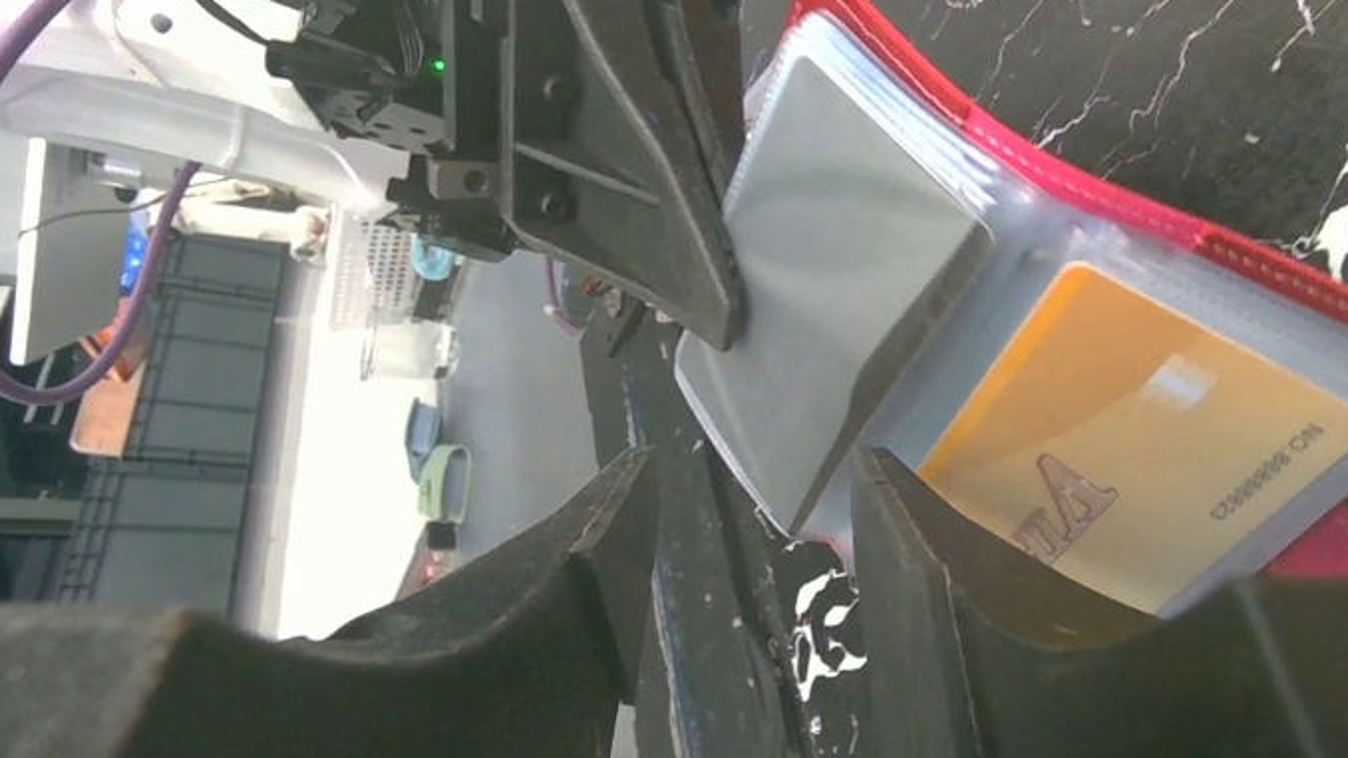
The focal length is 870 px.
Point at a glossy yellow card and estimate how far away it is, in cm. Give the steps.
Position in the image: (1134, 440)
Edges: (995, 364), (1263, 520)
Apparent span = sqrt((1263 - 995)**2 + (520 - 364)**2) = 310 px
True span ~ 5.1 cm
Distance from the camera = focal length * true span / apparent span = 870 * 5.1 / 310 = 14.3 cm
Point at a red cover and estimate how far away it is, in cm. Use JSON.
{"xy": [1345, 546], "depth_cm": 16.5}
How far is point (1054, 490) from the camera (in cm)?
14.9
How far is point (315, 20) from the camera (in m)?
0.29
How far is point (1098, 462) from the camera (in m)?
0.14
